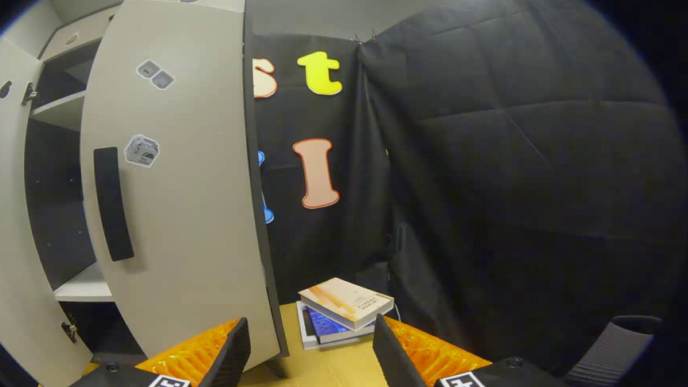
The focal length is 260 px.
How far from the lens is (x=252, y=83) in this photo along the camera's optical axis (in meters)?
0.365

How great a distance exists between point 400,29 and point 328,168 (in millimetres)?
771

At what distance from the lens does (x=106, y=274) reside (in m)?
0.226

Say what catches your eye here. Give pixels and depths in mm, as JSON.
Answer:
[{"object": "dark vertical handle", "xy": [113, 201], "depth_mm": 231}]

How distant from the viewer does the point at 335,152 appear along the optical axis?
103.0cm

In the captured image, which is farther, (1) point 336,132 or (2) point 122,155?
(1) point 336,132

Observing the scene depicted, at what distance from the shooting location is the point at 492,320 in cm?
61.6

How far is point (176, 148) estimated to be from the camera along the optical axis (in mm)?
300

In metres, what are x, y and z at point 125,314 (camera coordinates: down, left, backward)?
(0.207, 0.332, -0.238)

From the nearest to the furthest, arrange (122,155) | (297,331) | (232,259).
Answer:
(122,155) < (232,259) < (297,331)

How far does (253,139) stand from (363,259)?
0.805m

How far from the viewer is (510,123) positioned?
1.867ft

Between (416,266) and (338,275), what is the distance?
330 millimetres

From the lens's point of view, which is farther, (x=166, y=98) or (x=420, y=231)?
(x=420, y=231)

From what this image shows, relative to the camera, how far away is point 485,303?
652 millimetres

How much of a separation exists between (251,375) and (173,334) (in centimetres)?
28.0

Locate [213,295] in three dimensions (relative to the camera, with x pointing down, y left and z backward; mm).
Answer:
(182, 205, -335)

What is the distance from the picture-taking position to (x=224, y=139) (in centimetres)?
34.4
